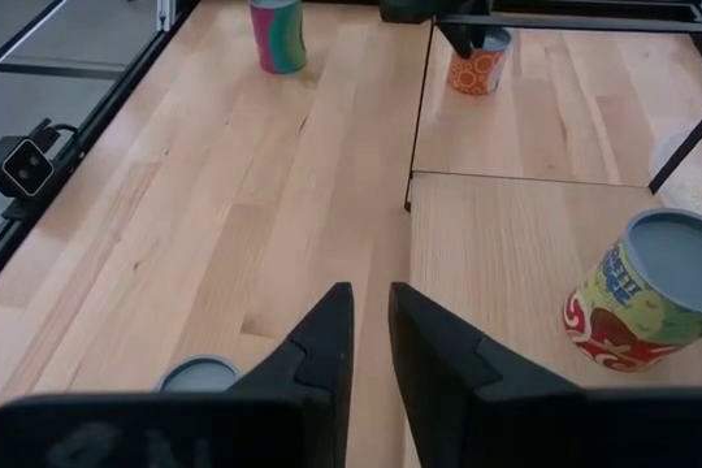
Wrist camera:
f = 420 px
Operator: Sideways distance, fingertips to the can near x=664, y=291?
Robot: 15.1 cm to the right.
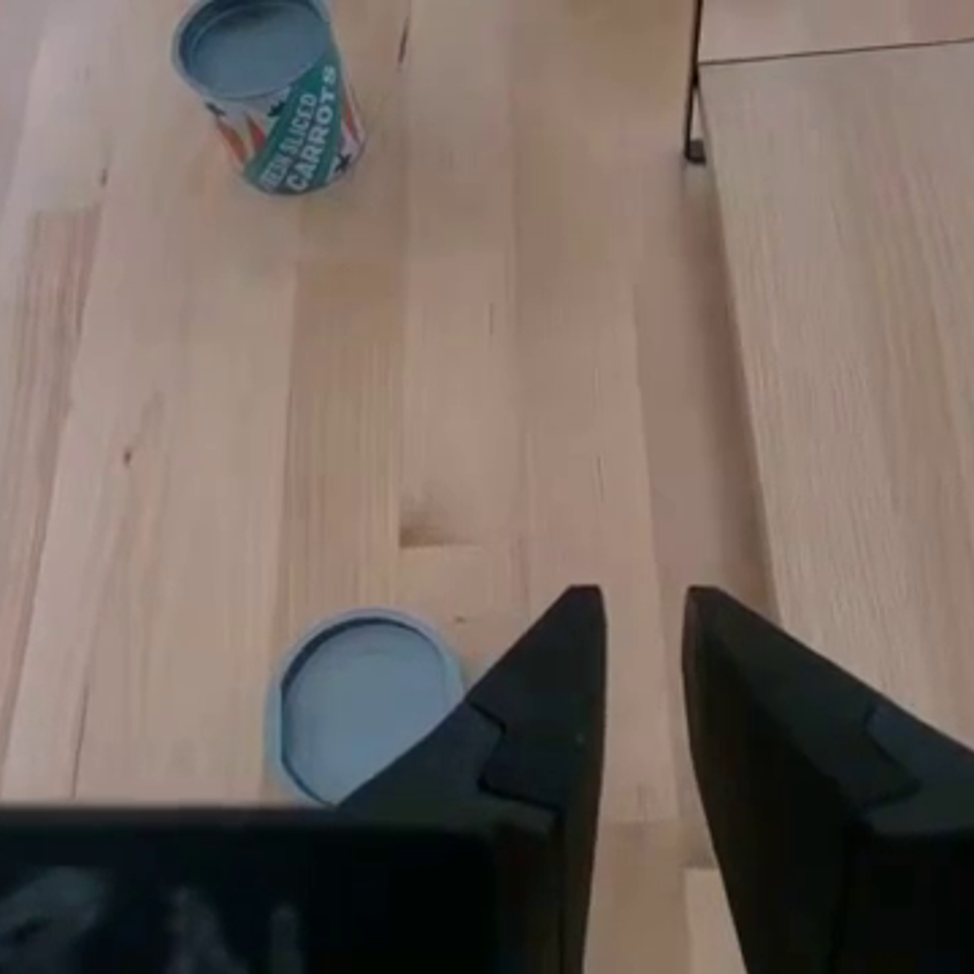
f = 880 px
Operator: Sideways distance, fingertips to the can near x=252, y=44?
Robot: 13.2 cm to the left.
